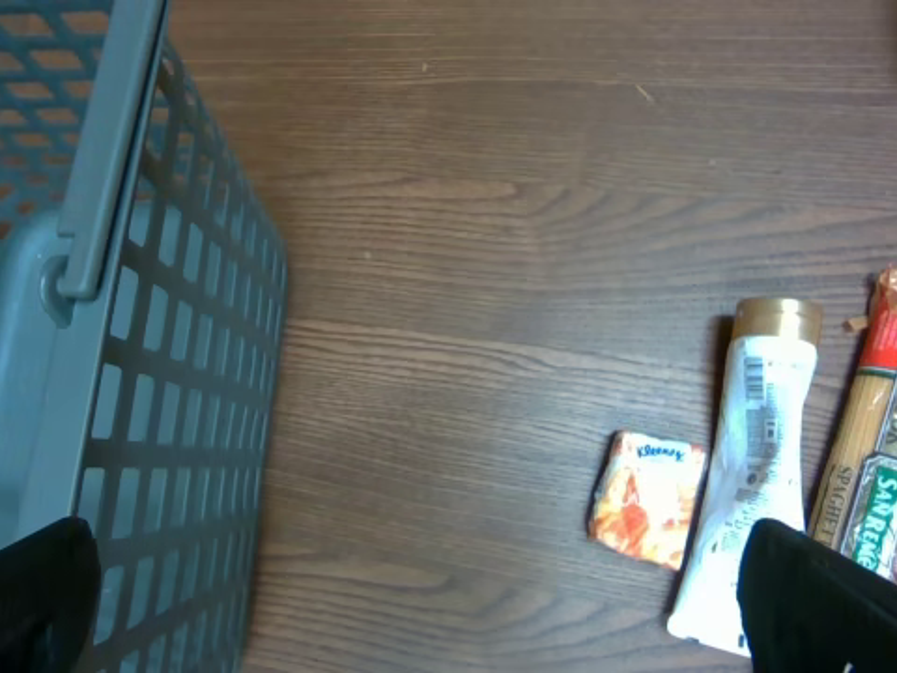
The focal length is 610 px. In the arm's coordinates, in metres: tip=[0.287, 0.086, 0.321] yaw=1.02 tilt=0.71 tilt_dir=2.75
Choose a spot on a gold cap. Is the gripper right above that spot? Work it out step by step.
Gold cap: at (774, 316)
Spot straight below the gripper: (473, 502)
Error right in the picture ≈ 0.184 m
Error up in the picture ≈ 0.111 m
Picture right, in the arm's axes = (cos(yaw), sin(yaw)) = (cos(1.02), sin(1.02)) = (0.523, 0.852)
Picture up, in the arm's axes = (-sin(yaw), cos(yaw)) = (-0.852, 0.523)
Move = error right × picture right + error up × picture up = 0.184 × (0.523, 0.852) + 0.111 × (-0.852, 0.523) = (0.002, 0.215) m
Goal = tip + move = (0.287, 0.086) + (0.002, 0.215) = (0.289, 0.301) m
Length of the move = √(0.002² + 0.215²) = 0.215 m
Lined up (within 0.02 m)? 0.215 ≥ 0.02, so no
